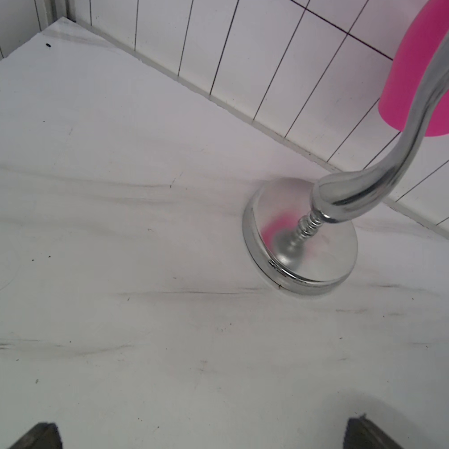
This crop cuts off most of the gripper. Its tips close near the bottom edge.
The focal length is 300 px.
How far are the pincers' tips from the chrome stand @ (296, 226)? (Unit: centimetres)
30.2 centimetres

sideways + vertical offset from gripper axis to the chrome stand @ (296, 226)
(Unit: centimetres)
right by 12.3 centimetres, then down by 3.7 centimetres

